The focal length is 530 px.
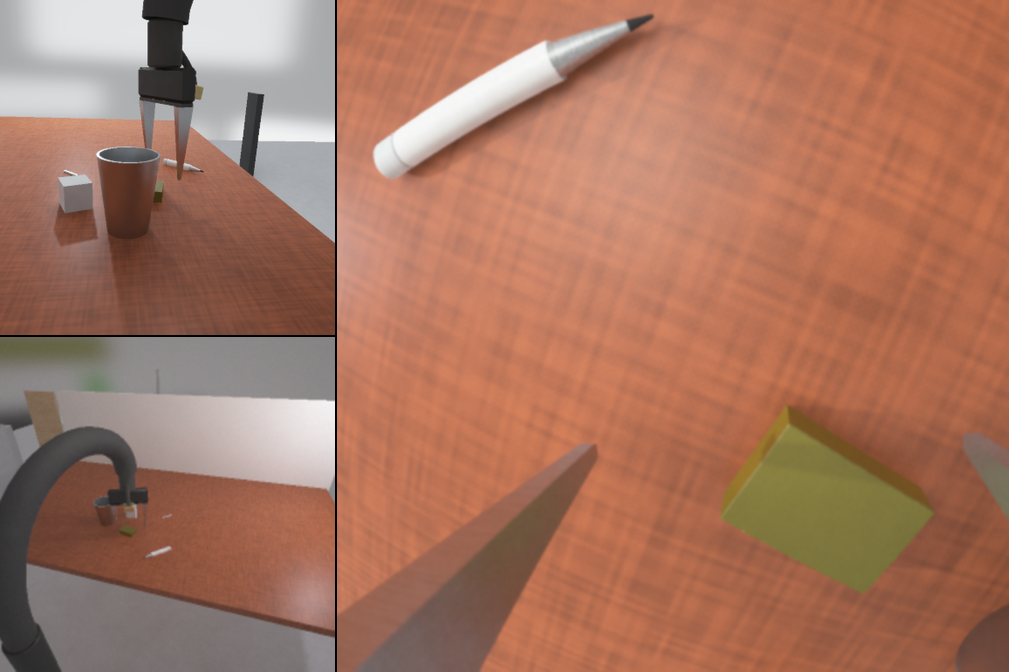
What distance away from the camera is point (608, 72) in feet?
0.520

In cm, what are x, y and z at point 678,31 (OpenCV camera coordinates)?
(-0.1, -9.9, 15.2)

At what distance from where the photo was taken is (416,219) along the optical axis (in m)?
0.180

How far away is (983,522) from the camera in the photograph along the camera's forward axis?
0.162 m

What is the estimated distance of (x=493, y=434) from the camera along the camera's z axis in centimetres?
18.9

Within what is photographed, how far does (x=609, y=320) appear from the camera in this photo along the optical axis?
0.172 m

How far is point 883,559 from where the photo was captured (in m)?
0.151

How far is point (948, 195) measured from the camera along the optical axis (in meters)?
0.146

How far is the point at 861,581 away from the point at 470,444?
5.91 inches

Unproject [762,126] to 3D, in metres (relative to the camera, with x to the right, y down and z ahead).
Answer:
(0.026, -0.065, 0.153)

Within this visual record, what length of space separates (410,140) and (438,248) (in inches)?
1.59

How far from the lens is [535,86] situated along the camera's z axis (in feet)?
0.502

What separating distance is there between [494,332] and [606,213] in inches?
2.30

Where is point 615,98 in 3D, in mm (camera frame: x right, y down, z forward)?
(-21, -77, 160)

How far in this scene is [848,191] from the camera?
5.97 inches

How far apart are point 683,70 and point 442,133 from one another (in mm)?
83

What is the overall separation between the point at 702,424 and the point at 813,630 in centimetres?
9.8
